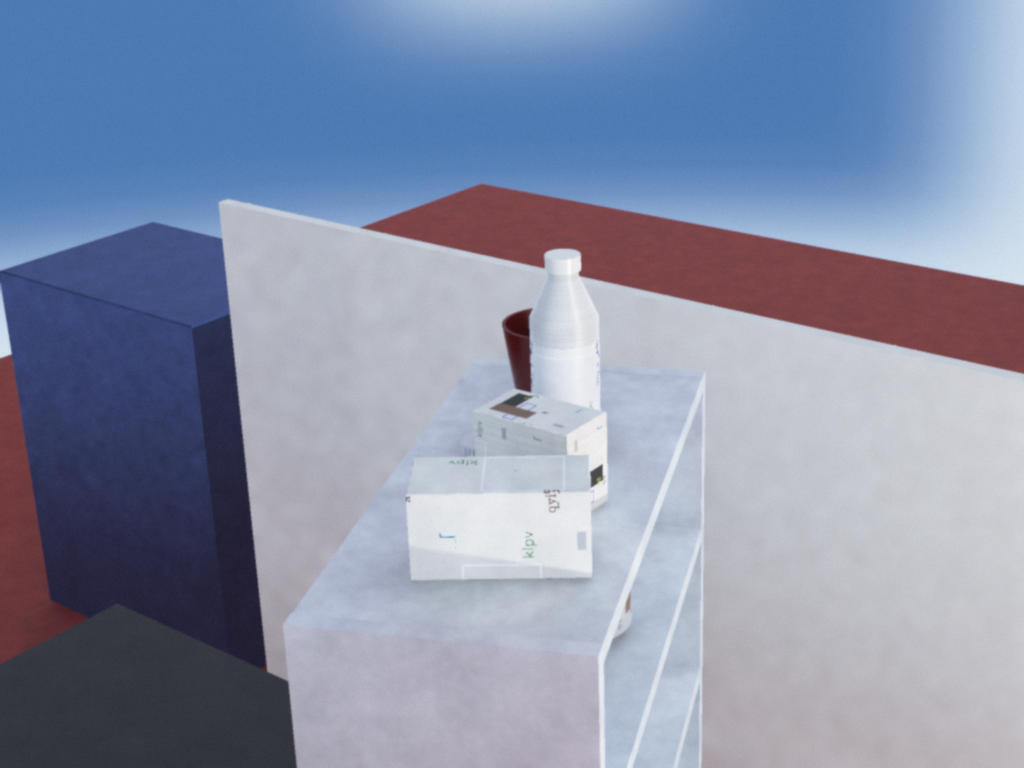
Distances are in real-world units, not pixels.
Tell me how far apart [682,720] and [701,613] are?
0.121m

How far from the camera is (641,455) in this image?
1.459 meters

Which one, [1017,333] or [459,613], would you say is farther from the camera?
[1017,333]

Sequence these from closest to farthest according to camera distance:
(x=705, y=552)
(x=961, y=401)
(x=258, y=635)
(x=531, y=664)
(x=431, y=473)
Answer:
1. (x=531, y=664)
2. (x=431, y=473)
3. (x=961, y=401)
4. (x=705, y=552)
5. (x=258, y=635)

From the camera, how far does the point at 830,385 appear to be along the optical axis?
1.999m

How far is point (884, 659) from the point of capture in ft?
6.817

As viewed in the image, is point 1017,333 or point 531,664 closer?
point 531,664

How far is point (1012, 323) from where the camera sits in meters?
5.774

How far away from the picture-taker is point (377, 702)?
1.219 metres

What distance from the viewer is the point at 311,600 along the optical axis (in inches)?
49.00

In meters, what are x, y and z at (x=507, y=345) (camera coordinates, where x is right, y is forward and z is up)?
(-0.004, 1.532, 0.035)

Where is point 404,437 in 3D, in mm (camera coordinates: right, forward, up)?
(-160, 2507, -80)

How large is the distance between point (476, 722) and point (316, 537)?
1.542 m

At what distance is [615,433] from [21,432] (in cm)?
402.8

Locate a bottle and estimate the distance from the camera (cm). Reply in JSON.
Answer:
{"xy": [565, 335], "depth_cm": 139.7}

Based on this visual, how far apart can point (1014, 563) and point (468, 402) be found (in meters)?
0.725

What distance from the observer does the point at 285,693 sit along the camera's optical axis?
7.716 feet

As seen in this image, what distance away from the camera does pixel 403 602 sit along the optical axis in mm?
1237
